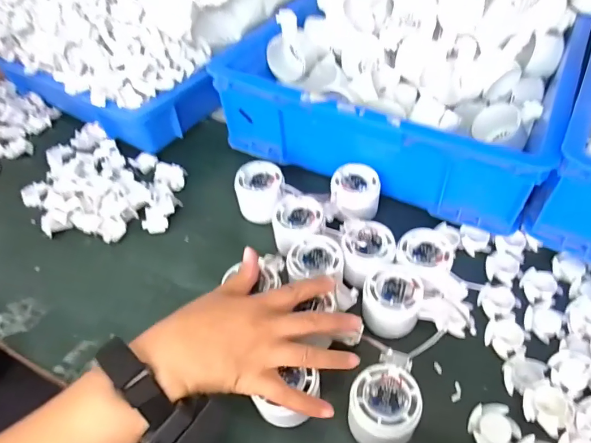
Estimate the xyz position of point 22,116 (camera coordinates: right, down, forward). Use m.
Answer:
(-0.409, -0.157, 0.702)

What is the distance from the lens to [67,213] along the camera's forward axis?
21.53 inches

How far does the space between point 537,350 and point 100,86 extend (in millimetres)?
608

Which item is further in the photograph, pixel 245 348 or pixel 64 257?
pixel 64 257

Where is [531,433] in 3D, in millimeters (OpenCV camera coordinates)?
(203, 182, 340)

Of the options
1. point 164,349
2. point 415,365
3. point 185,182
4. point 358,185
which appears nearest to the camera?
point 164,349

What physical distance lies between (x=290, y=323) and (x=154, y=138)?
37.4 cm

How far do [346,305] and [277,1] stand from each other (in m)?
0.476

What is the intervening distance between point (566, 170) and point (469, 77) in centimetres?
25.3

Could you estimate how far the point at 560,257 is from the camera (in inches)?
18.00

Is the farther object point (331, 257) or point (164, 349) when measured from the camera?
point (331, 257)

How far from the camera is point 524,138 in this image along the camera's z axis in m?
0.528

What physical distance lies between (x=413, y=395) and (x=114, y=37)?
57.7 cm

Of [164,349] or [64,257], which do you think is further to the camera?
[64,257]

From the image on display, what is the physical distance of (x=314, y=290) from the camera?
15.77 inches

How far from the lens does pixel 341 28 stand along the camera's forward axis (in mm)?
640

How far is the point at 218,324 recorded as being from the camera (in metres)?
0.351

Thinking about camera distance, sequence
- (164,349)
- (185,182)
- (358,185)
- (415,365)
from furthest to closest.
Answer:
(185,182), (358,185), (415,365), (164,349)

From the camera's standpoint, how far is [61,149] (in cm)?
64.0

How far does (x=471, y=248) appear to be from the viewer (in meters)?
0.486

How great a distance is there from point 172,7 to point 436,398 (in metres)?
0.545

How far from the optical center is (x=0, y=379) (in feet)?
1.939

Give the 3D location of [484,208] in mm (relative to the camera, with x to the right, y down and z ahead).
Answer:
(219, -14, 479)
